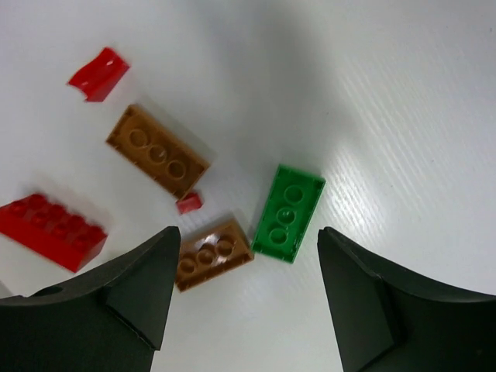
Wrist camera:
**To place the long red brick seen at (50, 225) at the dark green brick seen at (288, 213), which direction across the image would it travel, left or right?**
Right.

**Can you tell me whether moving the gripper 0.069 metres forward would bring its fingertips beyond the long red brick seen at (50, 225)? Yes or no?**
Yes.

